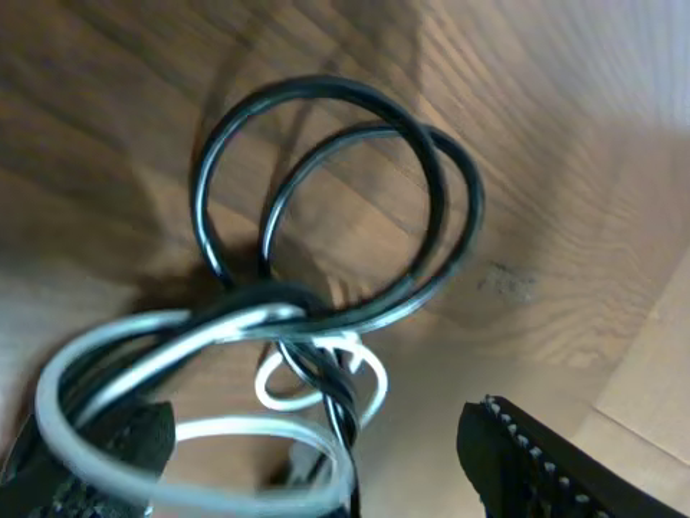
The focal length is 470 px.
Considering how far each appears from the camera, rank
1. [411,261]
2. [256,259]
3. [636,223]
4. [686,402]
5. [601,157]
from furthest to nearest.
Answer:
[686,402]
[636,223]
[601,157]
[411,261]
[256,259]

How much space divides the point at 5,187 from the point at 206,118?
4.4 centimetres

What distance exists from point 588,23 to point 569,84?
26 mm

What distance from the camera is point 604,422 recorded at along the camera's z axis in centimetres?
66.7

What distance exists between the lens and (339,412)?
0.567 feet

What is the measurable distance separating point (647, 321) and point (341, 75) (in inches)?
27.09

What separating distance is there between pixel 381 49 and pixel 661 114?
0.292m

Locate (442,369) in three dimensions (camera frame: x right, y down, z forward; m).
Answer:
(0.054, 0.061, 0.264)

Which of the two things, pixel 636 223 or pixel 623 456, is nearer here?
pixel 636 223

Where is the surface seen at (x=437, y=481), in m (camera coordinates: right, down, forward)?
(0.068, 0.165, 0.348)

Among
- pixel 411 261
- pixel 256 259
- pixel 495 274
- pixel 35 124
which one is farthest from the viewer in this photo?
pixel 495 274

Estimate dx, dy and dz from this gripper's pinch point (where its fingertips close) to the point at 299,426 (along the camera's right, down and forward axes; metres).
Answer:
(-0.011, 0.029, 0.079)

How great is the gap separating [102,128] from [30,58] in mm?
17

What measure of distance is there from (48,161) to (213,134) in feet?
0.119

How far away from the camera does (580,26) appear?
20.9 cm

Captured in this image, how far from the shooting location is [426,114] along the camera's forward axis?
0.533ft

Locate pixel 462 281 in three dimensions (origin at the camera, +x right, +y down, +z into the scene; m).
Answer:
(0.057, 0.011, 0.234)

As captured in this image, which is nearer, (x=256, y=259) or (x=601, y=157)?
(x=256, y=259)

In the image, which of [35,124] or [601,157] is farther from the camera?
[601,157]

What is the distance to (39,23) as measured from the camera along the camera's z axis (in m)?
0.079

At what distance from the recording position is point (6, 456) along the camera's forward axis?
10.8 cm

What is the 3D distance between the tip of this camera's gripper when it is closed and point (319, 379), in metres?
0.062

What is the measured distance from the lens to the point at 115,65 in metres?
0.091

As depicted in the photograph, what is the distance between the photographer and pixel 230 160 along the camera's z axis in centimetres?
11.8

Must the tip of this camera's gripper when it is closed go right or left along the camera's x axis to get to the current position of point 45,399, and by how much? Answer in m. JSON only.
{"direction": "left", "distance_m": 0.056}

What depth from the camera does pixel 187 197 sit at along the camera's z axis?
0.373ft

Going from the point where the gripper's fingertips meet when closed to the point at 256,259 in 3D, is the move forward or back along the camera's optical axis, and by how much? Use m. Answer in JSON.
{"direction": "forward", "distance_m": 0.042}
